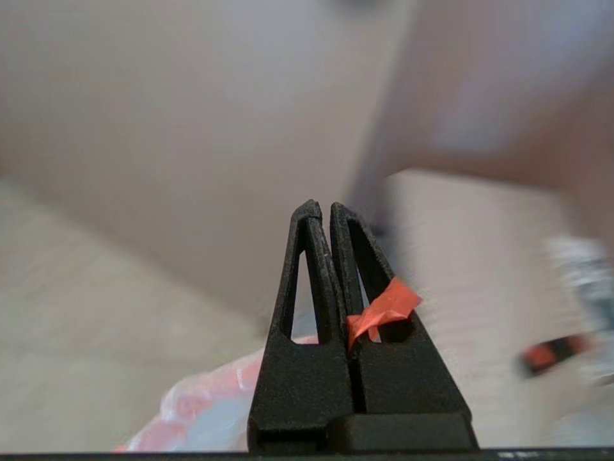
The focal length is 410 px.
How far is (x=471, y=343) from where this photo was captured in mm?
616

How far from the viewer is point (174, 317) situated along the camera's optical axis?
0.95 metres

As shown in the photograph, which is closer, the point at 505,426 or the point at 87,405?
the point at 505,426

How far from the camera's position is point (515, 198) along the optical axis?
84.3 cm

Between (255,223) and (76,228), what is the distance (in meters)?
0.57

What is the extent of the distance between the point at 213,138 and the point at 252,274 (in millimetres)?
309

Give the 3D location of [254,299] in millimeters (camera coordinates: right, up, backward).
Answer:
(-119, -155, -925)

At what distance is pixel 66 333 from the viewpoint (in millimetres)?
879

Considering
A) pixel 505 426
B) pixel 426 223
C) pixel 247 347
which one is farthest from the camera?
pixel 247 347

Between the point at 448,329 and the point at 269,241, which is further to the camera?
the point at 269,241

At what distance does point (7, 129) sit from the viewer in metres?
0.90

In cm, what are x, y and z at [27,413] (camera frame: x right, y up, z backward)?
(-54.7, -35.8, -77.7)

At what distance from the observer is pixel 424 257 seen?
0.70 meters

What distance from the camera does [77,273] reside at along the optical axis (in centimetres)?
96.8

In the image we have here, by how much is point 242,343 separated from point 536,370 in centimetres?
60.1

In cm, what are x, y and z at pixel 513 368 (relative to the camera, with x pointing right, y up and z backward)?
(30.2, -20.2, -60.3)

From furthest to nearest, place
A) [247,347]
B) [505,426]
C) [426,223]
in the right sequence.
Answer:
[247,347] > [426,223] > [505,426]

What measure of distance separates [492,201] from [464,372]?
379mm

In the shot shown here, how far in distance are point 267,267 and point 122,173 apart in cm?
35.7

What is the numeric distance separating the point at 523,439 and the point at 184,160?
682 mm

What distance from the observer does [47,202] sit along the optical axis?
1036mm

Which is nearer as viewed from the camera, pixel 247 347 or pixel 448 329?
pixel 448 329

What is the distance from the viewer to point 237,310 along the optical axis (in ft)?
3.21
